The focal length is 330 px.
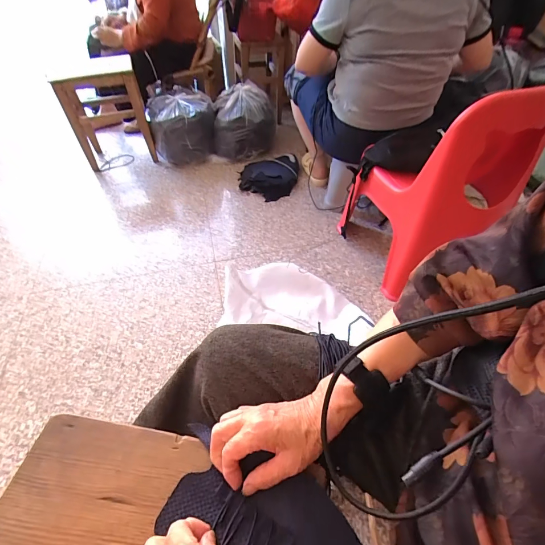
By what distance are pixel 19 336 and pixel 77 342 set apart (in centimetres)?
17.4

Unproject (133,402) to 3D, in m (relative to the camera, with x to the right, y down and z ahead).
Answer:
(-0.346, 0.324, 0.815)

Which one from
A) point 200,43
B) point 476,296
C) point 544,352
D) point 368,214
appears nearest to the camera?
point 544,352

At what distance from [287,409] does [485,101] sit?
0.706 metres

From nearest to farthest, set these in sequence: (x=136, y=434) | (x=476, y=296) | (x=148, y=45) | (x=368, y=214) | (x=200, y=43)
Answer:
(x=476, y=296) < (x=136, y=434) < (x=368, y=214) < (x=148, y=45) < (x=200, y=43)

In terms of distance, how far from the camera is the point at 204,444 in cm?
37.3

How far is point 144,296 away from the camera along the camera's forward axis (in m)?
1.048

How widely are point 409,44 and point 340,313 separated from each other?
31.11 inches

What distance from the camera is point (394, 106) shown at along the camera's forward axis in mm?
1010

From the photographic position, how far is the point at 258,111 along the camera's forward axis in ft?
5.192

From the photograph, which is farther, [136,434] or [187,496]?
[136,434]

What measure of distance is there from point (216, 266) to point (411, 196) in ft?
2.133

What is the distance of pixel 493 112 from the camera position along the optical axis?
66.2cm

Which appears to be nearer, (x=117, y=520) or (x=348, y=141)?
(x=117, y=520)

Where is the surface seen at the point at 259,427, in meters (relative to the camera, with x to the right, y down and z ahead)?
(-0.013, 0.152, 0.320)

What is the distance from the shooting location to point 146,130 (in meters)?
1.578

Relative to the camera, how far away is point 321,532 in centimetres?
32.1

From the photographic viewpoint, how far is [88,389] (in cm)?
83.8

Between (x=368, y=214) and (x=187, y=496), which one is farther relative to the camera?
(x=368, y=214)

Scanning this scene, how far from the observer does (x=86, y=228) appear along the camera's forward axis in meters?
1.318

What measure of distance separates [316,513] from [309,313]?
637mm

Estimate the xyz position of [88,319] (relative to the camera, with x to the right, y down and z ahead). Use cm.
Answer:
(-55.5, 14.1, 98.7)

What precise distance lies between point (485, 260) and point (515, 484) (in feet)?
0.573
